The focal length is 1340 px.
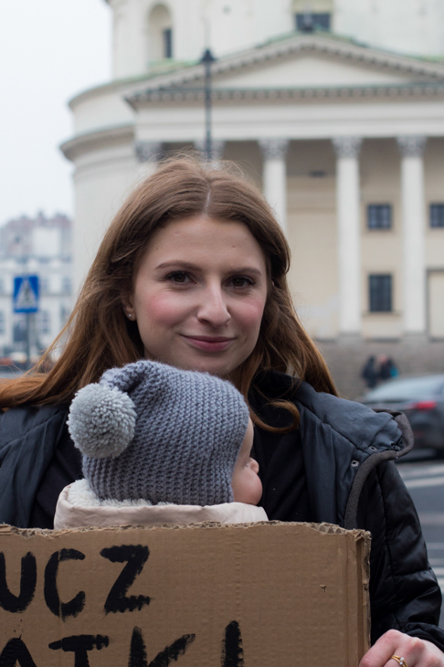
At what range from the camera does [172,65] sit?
65389mm

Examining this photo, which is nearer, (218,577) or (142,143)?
(218,577)

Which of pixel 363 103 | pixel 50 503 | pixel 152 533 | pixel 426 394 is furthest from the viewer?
pixel 363 103

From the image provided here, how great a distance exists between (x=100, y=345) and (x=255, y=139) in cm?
5836

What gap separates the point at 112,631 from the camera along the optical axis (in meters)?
2.04

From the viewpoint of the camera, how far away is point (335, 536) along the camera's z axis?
202 cm

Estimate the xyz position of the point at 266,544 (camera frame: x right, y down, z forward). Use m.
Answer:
(0.07, 0.32, 2.01)

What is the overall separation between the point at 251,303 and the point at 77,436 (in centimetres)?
54

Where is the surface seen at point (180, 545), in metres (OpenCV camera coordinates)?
(-0.06, 0.32, 2.02)

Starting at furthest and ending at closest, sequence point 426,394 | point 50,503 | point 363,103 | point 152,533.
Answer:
point 363,103 → point 426,394 → point 50,503 → point 152,533

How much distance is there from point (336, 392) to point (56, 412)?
583 millimetres

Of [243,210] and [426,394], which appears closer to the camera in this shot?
[243,210]

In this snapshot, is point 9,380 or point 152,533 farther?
point 9,380

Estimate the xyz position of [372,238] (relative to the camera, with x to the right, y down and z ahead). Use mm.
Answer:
(7083, -4501, 63748)

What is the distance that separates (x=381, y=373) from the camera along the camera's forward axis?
41.6 meters

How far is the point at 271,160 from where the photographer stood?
6041 cm

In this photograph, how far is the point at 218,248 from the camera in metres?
2.46

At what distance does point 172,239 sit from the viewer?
247 centimetres

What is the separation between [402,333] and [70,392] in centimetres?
5579

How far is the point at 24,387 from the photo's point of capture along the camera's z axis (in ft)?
8.56

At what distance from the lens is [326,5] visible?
214 feet

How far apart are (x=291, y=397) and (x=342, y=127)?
58234mm

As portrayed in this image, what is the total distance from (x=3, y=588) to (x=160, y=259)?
71 centimetres
